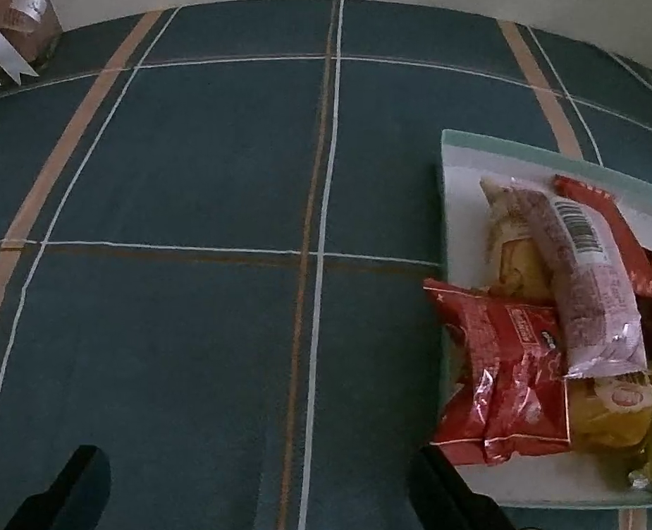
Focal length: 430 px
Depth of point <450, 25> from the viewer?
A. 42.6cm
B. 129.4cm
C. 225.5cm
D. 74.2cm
A

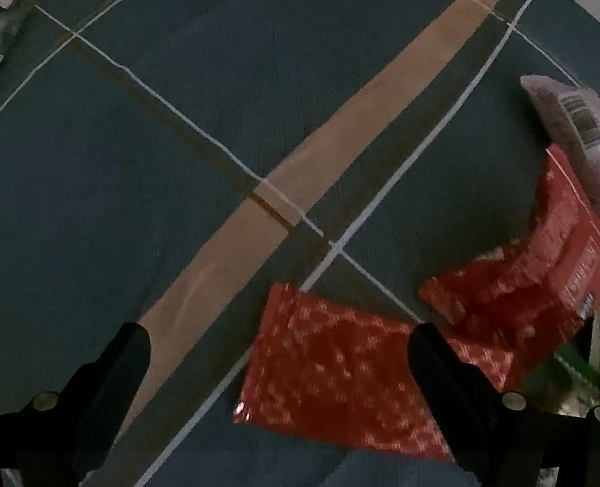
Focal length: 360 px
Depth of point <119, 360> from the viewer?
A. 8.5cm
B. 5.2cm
A

